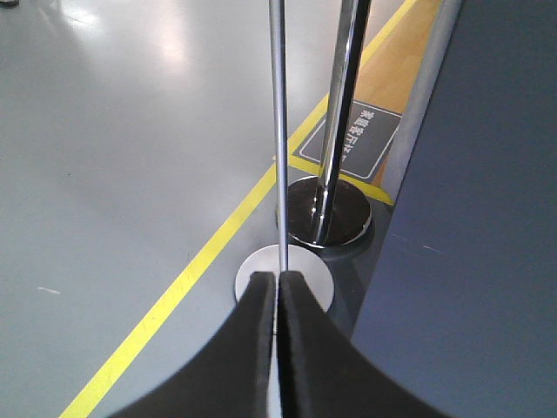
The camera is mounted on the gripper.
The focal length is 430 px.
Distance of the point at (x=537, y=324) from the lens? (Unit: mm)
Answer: 579mm
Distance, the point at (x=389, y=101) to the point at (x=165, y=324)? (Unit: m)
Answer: 1.241m
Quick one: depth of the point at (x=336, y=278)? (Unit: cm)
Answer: 117.5cm
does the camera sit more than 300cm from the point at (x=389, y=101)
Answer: no
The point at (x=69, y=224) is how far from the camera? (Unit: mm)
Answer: 1310mm
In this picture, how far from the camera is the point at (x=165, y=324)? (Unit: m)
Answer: 1.088m
